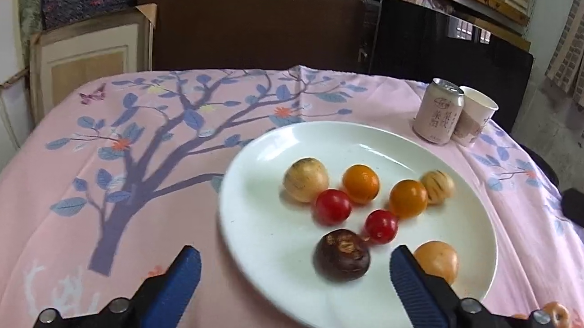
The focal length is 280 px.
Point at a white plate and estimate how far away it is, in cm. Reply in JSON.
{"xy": [272, 235], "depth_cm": 22.2}
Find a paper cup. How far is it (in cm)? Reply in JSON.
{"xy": [479, 107], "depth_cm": 34.2}
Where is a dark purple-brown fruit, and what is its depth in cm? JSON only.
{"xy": [342, 253], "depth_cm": 19.0}
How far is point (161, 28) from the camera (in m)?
0.856
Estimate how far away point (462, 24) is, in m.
0.876
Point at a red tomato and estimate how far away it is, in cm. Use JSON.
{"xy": [332, 206], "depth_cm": 22.4}
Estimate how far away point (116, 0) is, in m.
0.804
